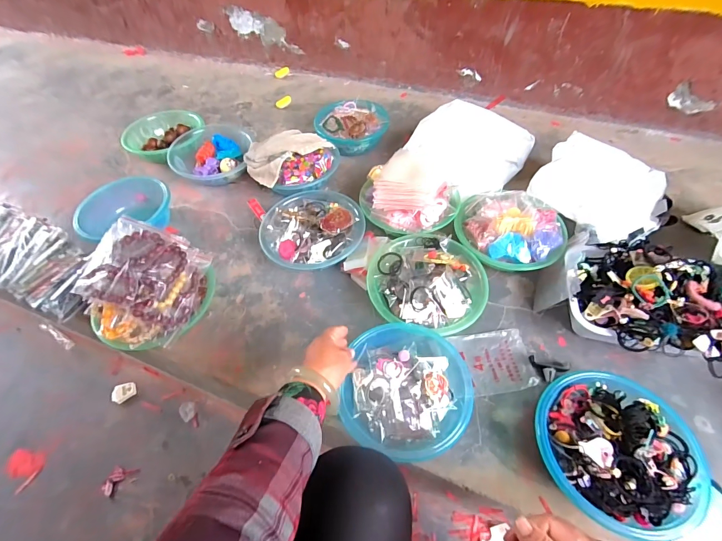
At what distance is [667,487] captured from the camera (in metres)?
0.493

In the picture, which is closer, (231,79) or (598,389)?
(598,389)

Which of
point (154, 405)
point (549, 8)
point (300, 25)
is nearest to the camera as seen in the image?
point (154, 405)

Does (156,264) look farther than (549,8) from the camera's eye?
No

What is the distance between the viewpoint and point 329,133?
3.481 ft

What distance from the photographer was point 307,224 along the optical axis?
80.3 centimetres

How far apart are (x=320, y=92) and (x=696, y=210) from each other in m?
1.254

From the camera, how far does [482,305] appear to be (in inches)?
27.75

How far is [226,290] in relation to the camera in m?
0.800

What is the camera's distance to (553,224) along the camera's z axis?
774 millimetres

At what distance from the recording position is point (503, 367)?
0.680 meters

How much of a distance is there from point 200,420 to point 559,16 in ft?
4.748

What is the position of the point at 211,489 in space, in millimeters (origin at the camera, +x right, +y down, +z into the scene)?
(-124, 182, 297)

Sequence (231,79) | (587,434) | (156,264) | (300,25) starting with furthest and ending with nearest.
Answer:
(231,79) > (300,25) > (156,264) > (587,434)

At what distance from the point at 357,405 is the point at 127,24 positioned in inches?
76.36

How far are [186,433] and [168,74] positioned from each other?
1.446 meters

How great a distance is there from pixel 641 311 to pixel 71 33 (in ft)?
8.492

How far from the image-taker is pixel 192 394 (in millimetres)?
859

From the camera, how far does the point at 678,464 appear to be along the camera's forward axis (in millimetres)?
509

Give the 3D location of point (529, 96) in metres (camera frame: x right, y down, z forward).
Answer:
(0.571, -0.591, 1.211)

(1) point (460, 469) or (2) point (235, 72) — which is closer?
(1) point (460, 469)

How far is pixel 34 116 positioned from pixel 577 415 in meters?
1.786

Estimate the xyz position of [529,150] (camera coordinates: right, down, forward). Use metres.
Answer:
(0.479, -0.341, 1.017)
